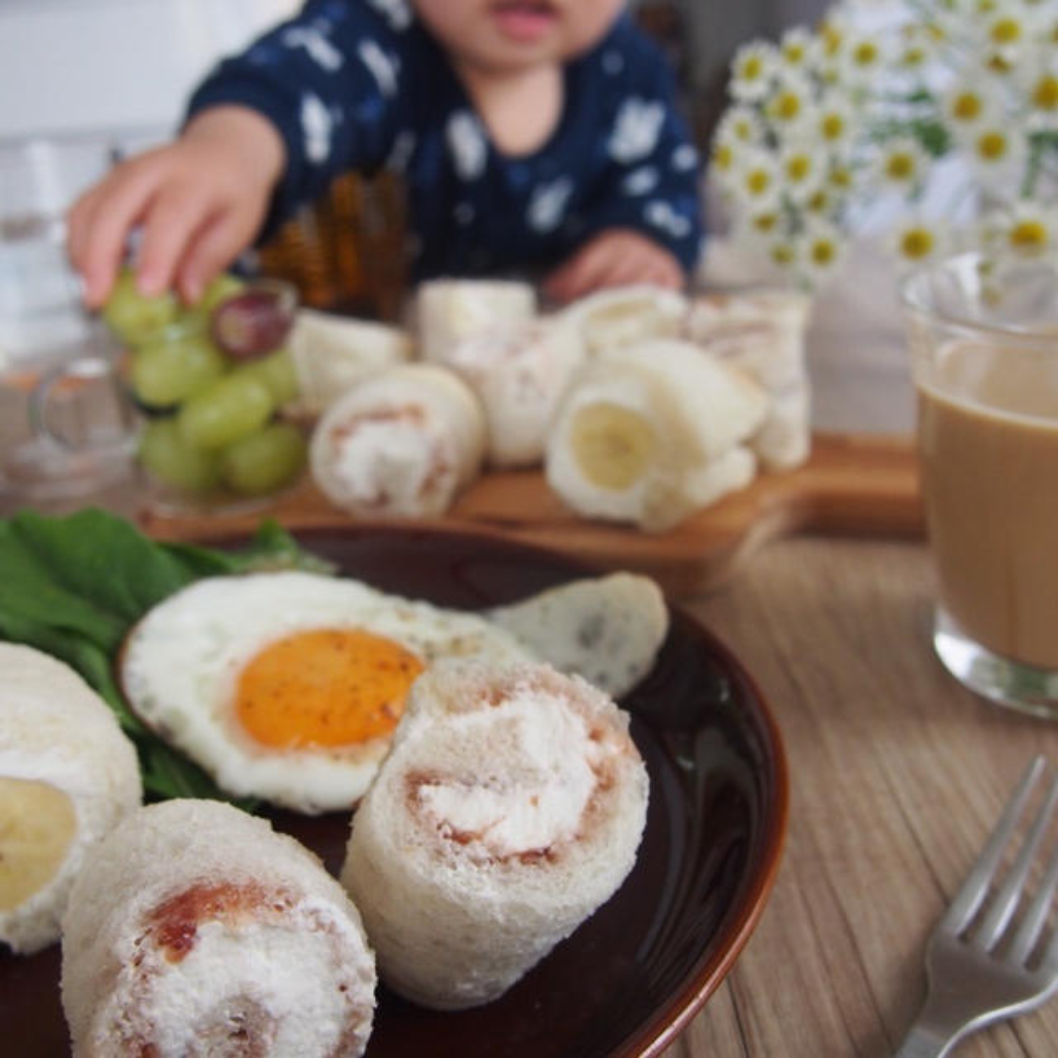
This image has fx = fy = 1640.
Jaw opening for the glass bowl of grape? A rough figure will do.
About 7 centimeters.
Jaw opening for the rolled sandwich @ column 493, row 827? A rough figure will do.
About 5 centimeters.
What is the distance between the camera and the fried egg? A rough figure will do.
About 40 centimeters.
